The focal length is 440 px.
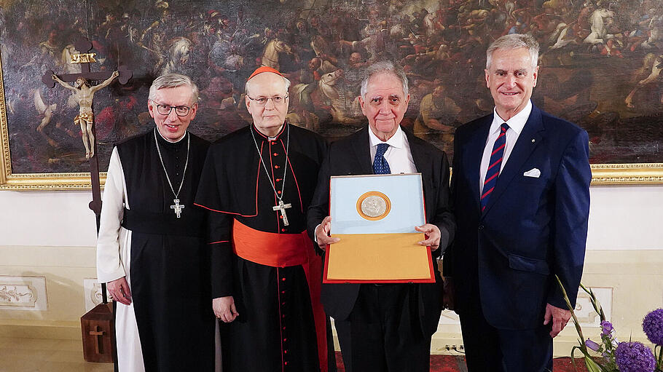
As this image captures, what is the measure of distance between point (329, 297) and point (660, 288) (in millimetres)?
2946

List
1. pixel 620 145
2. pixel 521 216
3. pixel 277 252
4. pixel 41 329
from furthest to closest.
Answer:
pixel 41 329 → pixel 620 145 → pixel 277 252 → pixel 521 216

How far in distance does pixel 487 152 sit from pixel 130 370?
7.95ft

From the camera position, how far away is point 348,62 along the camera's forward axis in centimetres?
339

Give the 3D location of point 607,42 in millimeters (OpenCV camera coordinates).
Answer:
(2017, -1050, 3193)

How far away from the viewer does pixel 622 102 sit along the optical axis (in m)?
3.24

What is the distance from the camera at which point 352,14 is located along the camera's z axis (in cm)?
336

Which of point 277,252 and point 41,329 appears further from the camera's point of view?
point 41,329

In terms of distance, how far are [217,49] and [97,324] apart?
239 cm

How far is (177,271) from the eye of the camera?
2539 millimetres

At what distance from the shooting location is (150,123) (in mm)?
3676

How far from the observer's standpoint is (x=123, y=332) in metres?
2.66

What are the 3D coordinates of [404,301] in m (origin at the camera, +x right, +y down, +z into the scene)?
(0.35, 0.55, 2.06)

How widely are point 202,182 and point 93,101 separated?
1808 millimetres

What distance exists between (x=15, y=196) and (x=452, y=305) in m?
3.90

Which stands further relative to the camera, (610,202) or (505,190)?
(610,202)

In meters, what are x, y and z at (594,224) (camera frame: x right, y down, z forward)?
(2.07, 0.30, 3.44)

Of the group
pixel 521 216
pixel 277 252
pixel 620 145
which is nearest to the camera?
pixel 521 216

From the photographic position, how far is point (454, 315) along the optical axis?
3.67 metres

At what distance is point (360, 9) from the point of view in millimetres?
3350

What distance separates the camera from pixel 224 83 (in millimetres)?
3521

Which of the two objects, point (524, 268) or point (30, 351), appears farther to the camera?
point (30, 351)

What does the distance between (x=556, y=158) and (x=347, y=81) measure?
184 cm
